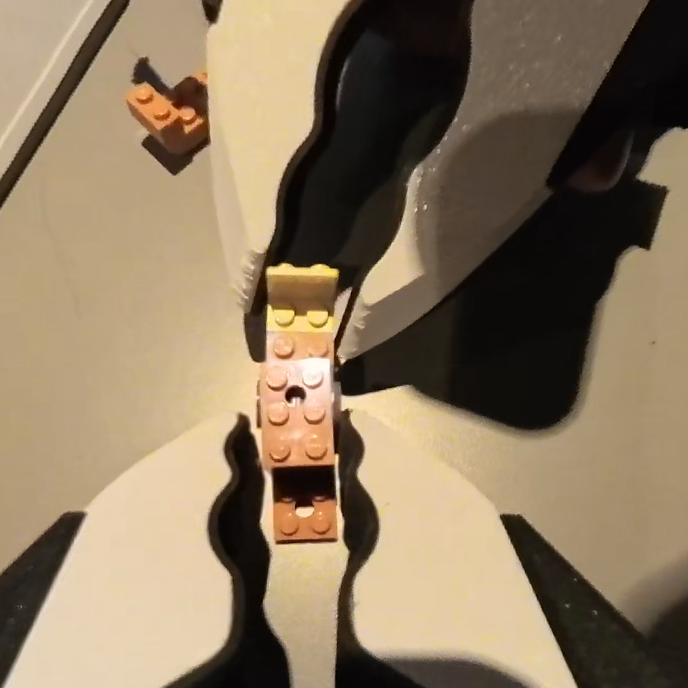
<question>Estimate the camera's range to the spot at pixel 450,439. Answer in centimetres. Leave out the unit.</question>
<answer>14.8</answer>
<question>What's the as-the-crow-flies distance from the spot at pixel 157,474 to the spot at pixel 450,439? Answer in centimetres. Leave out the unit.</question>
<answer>8.1</answer>
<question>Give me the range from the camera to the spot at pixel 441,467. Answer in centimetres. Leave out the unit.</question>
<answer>10.4</answer>
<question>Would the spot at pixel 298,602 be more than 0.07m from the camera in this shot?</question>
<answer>Yep.</answer>
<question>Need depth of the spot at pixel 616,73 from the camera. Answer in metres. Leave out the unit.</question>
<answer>0.111</answer>
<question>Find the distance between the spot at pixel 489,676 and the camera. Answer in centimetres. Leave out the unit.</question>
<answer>6.2</answer>
